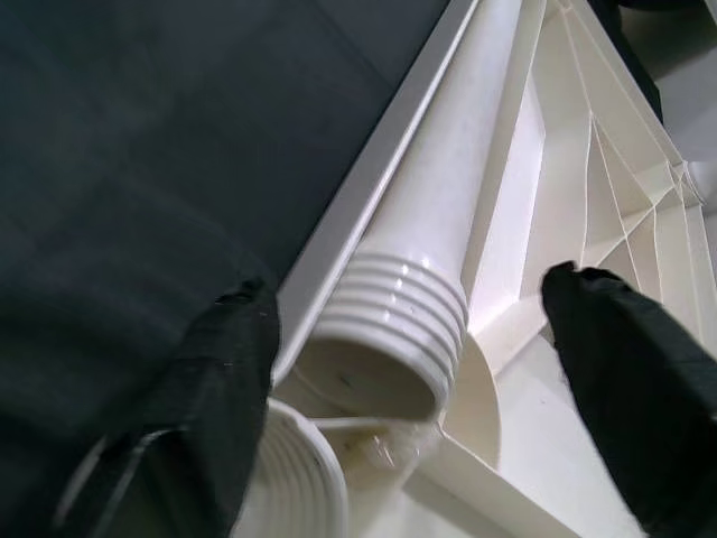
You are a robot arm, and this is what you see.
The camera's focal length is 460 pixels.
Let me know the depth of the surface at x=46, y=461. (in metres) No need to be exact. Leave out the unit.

0.11

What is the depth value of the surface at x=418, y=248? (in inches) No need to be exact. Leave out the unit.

5

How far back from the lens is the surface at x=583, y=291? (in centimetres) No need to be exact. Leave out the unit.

9

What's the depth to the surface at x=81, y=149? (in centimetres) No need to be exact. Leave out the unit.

14

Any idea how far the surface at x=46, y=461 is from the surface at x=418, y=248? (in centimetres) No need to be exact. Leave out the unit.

11

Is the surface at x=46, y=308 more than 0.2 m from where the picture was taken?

nope

